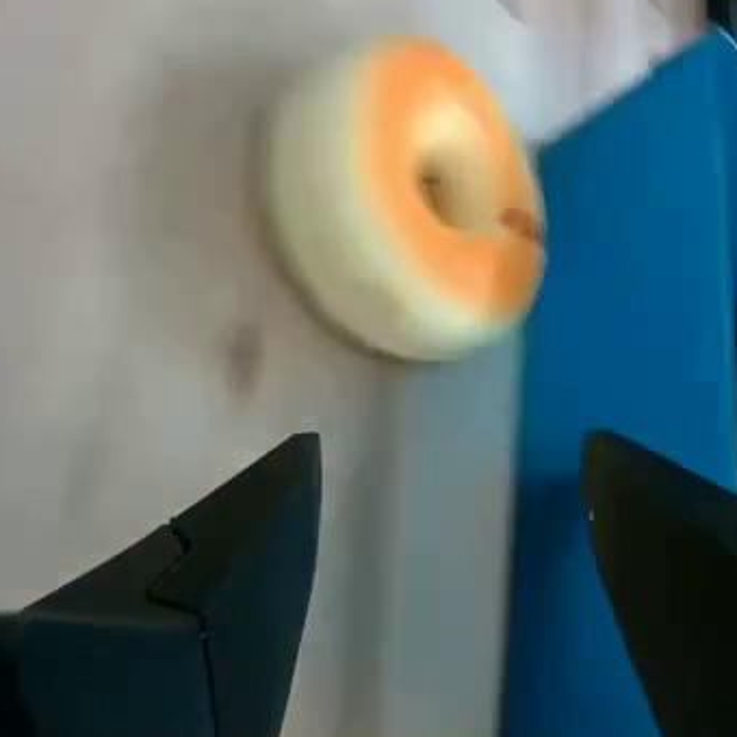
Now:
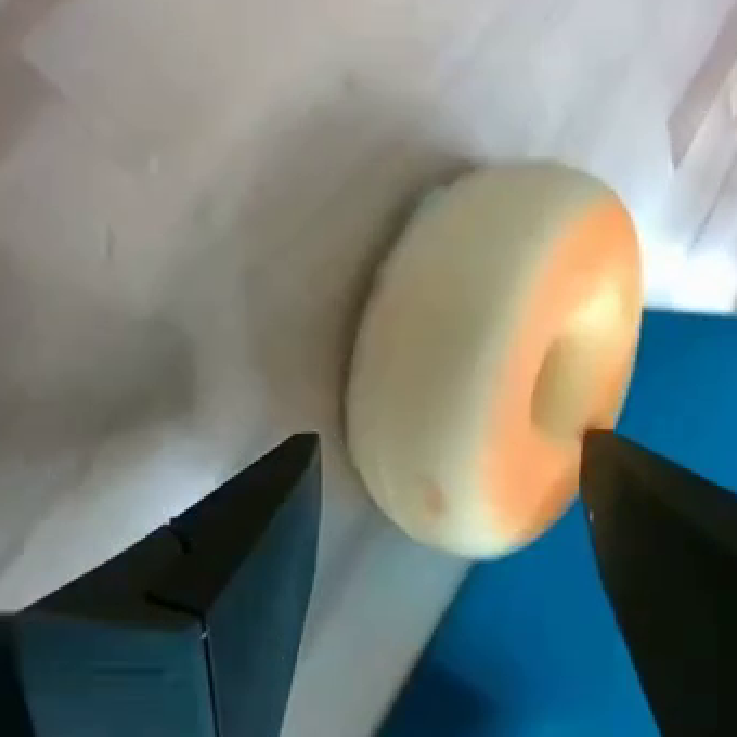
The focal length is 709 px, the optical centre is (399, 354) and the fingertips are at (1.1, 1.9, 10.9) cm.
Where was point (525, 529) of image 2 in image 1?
[490, 304]
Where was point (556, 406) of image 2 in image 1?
[463, 207]
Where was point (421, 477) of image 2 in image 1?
[357, 285]
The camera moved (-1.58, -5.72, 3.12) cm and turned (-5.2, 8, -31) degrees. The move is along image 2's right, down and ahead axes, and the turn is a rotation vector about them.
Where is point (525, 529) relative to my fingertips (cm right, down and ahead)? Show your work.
Same point in image 1: (490, 304)
Lens distortion: small
Without the rotation = (490, 304) rotated by (5.2, -8, 31) degrees = (425, 271)
Parallax in y = 271 − 529 = -258 px
Pixels from centre = 271 − 354 = -83 px
Depth = (focal length × move down − pixels from centre × move ahead) / parallax = (709 × (-5.72) − (-83) × 3.12) / (-258) = (-4055.48 − (-258.96)) / (-258) = -3796.52 / (-258) = 14.7 cm
Right of the camera = (x − centre x) × depth / focal length = (525 − 399) × 14.7 / 709 = 2.6 cm
Down from the camera = (y − centre y) × depth / focal length = (529 − 354) × 14.7 / 709 = 3.6 cm
From the fingertips = (right, down, depth) − fingertips = (2.6, 3.6, 14.7) − (1.1, 1.9, 10.9) = (1.5, 1.7, 3.8) cm
Is that point where the fingertips would close? no
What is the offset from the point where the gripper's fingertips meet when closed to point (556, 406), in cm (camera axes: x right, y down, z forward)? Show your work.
Same point in image 1: (463, 207)
Lens distortion: small
Without the rotation = (463, 207) rotated by (5.2, -8, 31) degrees = (453, 172)
Parallax in y = 172 − 406 = -234 px
Pixels from centre = 172 − 354 = -182 px
Depth = (focal length × move down − pixels from centre × move ahead) / parallax = (709 × (-5.72) − (-182) × 3.12) / (-234) = (-4055.48 − (-567.84)) / (-234) = -3487.64 / (-234) = 14.9 cm
Right of the camera = (x − centre x) × depth / focal length = (556 − 399) × 14.9 / 709 = 3.3 cm
Down from the camera = (y − centre y) × depth / focal length = (406 − 354) × 14.9 / 709 = 1.1 cm
From the fingertips = (right, down, depth) − fingertips = (3.3, 1.1, 14.9) − (1.1, 1.9, 10.9) = (2.2, -0.8, 4.0) cm
Is that point where the fingertips would close? no
